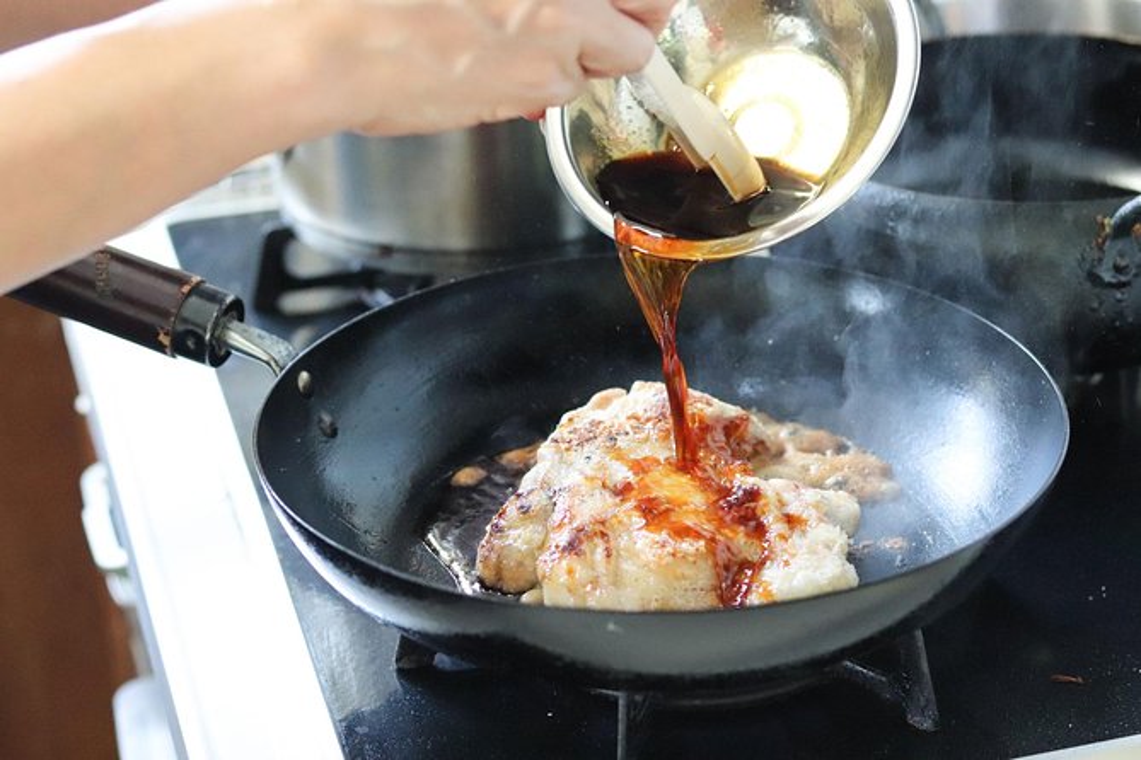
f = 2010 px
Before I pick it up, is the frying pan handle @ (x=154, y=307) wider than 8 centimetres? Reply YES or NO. NO
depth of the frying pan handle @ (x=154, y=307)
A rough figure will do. 76 centimetres
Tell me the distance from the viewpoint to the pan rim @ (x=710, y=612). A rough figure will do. 61 centimetres
